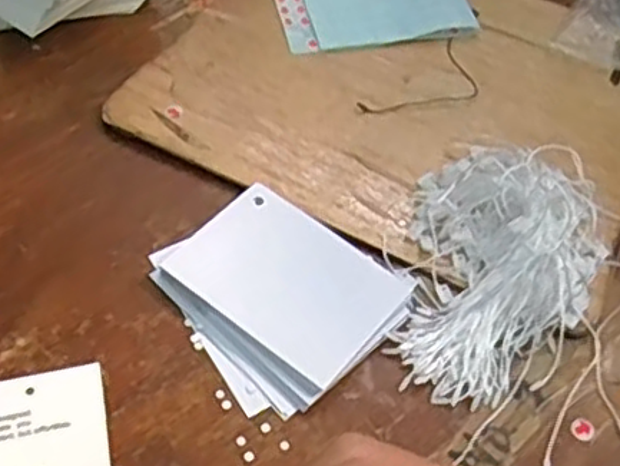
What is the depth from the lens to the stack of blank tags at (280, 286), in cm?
40.7
